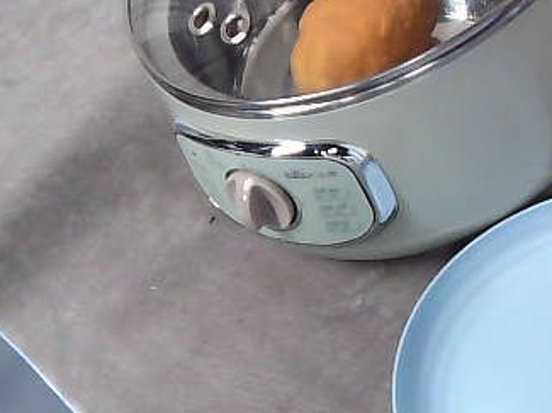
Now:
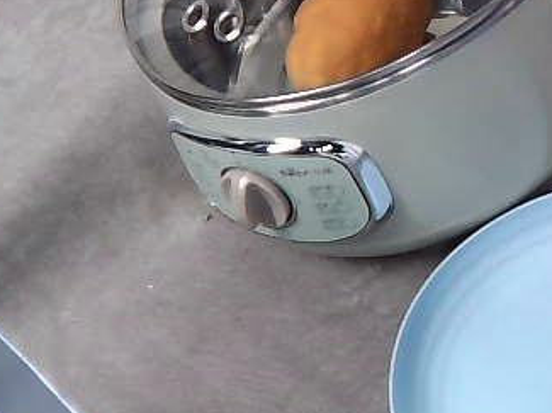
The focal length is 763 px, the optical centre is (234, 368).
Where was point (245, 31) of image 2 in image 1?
[251, 33]
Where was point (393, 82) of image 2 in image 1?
[398, 86]
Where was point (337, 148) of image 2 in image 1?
[342, 151]
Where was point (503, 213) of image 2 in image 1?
[508, 216]
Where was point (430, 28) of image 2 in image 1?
[435, 32]
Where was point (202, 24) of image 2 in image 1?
[209, 27]
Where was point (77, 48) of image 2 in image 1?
[81, 49]
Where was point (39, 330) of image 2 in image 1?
[42, 330]
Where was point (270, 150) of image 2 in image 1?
[275, 152]
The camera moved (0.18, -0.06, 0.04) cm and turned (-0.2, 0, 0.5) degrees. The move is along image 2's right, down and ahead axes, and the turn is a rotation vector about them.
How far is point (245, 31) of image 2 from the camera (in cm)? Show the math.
In image 1: (251, 33)
Lens distortion: small
Corrected for the turn = (251, 33) rotated by (0.2, 0, -0.5) degrees = (248, 30)
Disparity in x = 248 − 245 = 3 px, too small to triangulate
Depth ≈ 46.2 cm
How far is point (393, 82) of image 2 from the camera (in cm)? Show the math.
In image 1: (398, 86)
Lens distortion: small
Corrected for the turn = (398, 86) rotated by (0.2, 0, -0.5) degrees = (396, 82)
Disparity in x = 396 − 393 = 3 px, too small to triangulate
Depth ≈ 31.3 cm
